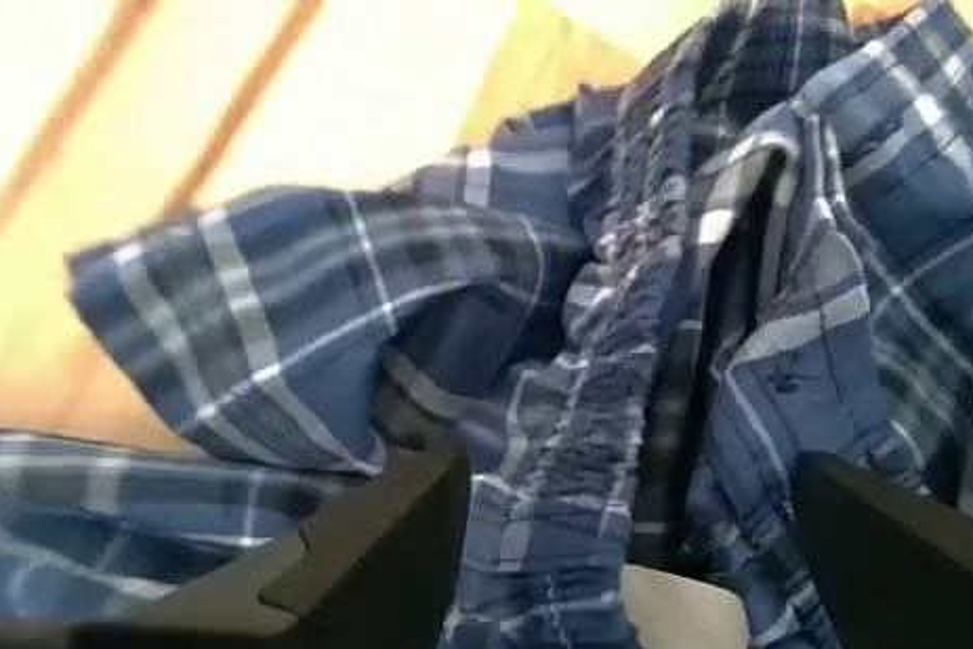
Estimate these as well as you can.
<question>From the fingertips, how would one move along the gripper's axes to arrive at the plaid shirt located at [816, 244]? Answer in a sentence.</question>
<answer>You'd move 3.5cm right, 3.5cm up and 3.0cm forward.</answer>
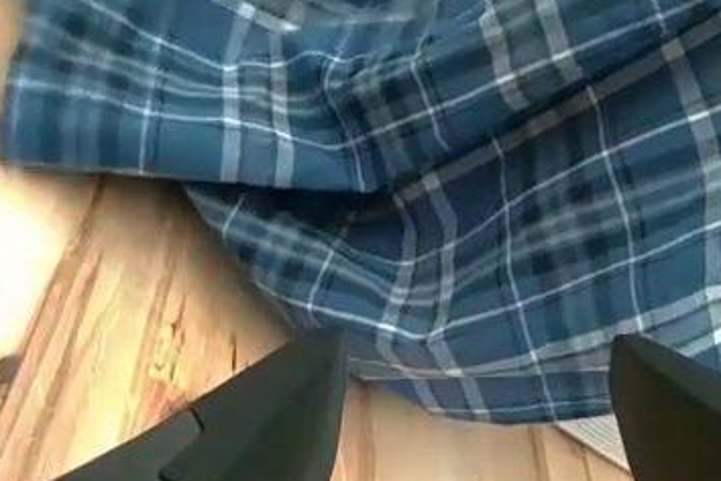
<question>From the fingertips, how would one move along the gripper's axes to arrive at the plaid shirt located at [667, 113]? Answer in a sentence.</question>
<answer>You'd move 6.0cm right, 2.9cm up and 9.0cm forward.</answer>
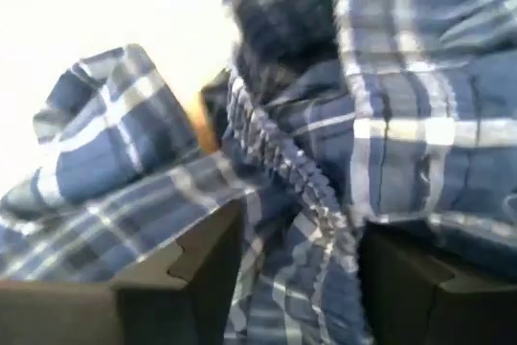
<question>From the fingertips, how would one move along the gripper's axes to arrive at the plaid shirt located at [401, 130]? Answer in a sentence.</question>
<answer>You'd move 2.5cm right, 3.8cm up and 1.9cm back.</answer>
